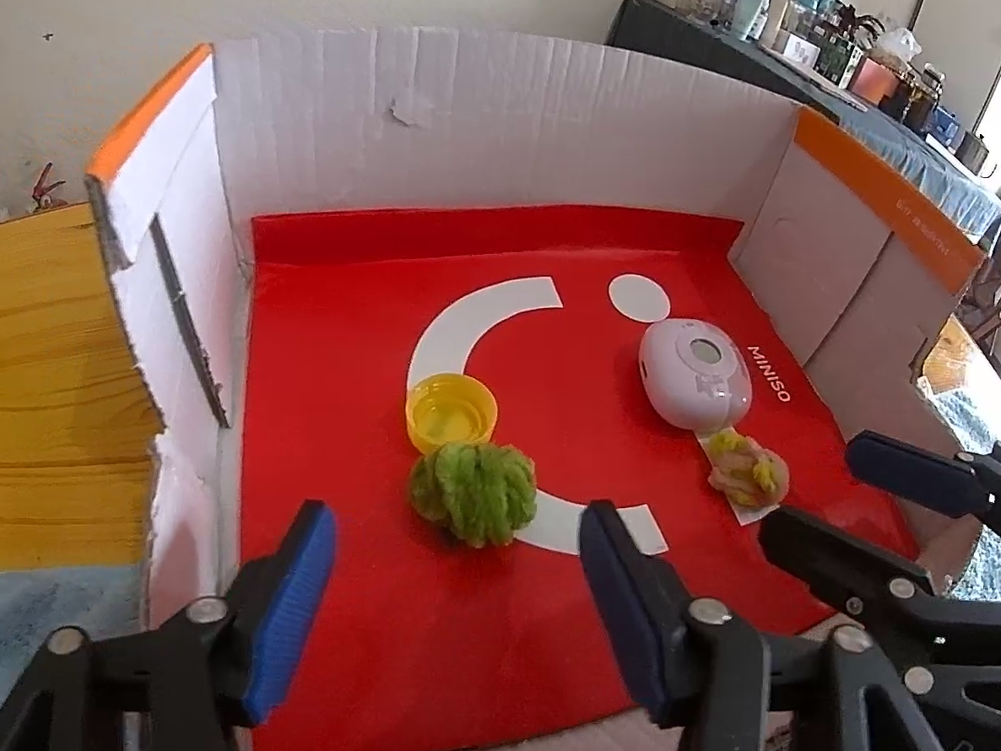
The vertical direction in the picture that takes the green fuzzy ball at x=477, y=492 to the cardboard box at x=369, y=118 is up.
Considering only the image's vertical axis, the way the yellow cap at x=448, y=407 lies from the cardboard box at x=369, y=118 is down.
